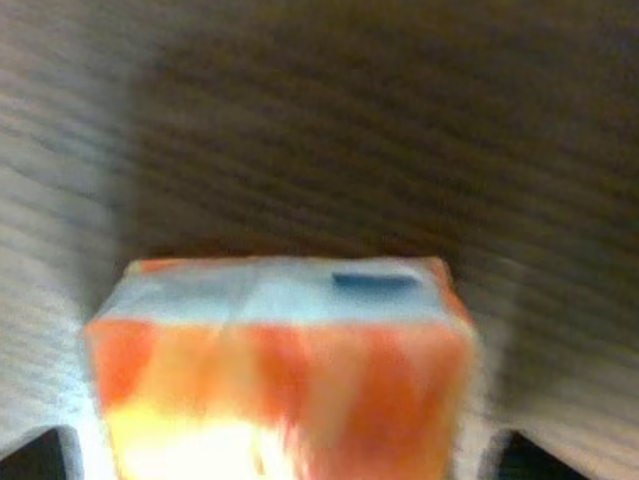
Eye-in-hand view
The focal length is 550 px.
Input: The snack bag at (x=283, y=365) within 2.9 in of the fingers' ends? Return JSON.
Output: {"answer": true}
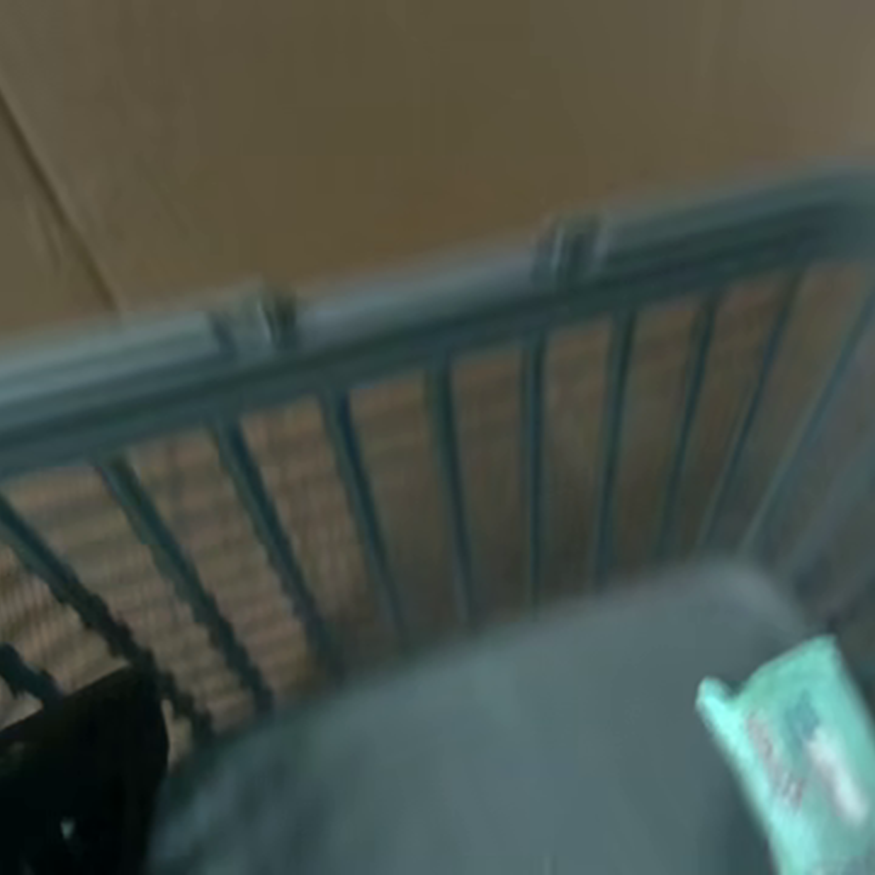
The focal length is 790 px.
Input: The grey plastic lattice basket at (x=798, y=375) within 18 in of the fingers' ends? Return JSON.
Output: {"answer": true}
